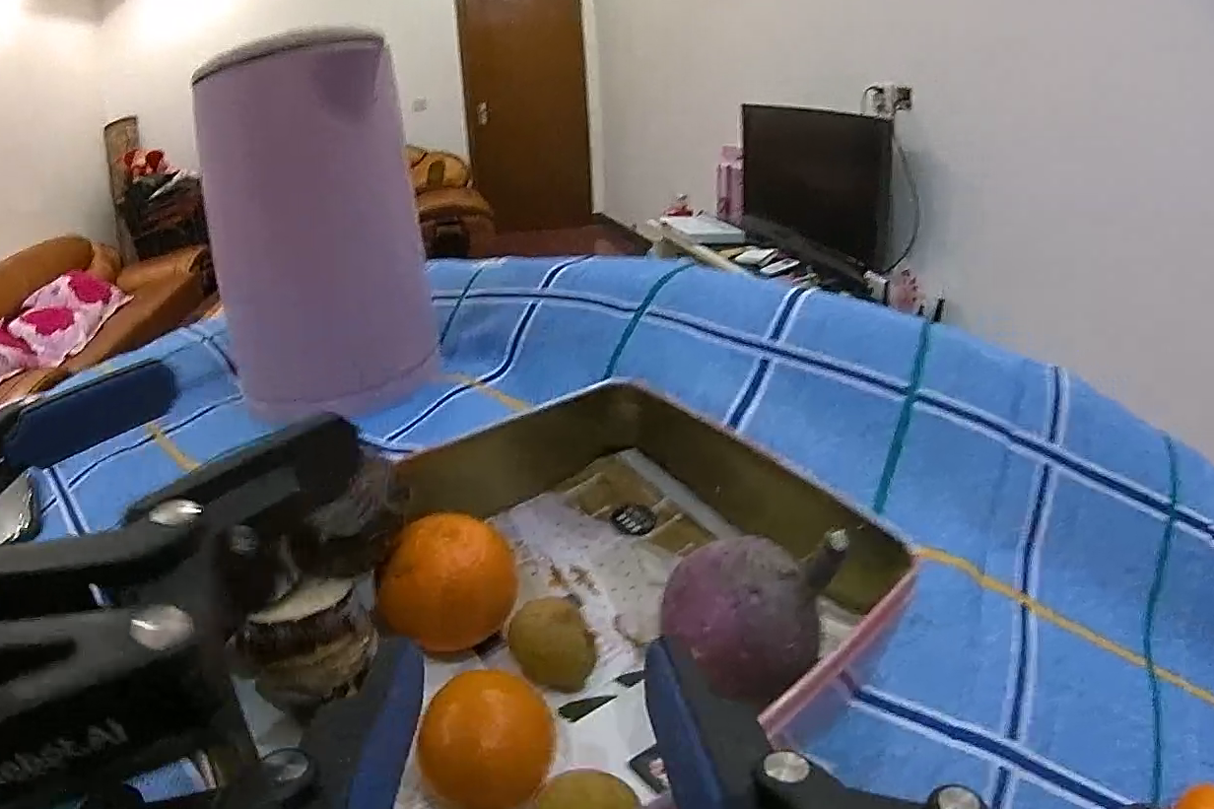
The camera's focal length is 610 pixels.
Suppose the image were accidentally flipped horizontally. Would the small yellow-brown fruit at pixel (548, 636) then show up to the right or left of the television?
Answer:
right
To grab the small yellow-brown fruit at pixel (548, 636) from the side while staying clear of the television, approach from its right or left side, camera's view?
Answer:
left
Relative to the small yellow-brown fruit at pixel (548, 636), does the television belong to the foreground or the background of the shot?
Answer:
the background
